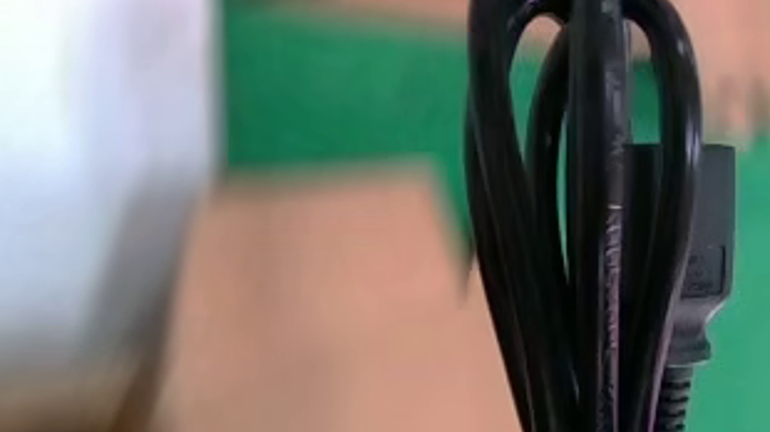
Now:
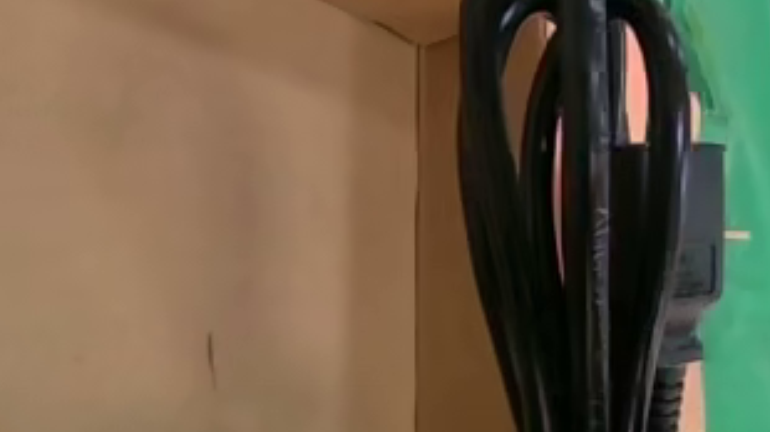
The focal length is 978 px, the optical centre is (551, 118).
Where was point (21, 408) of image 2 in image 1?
out of view
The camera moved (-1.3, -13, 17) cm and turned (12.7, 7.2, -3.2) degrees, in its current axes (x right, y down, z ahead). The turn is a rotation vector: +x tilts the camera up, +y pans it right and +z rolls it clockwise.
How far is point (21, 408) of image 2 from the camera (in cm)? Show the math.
Match in image 1: out of view, so can't triangulate
Estimated depth ≈ 20.3 cm
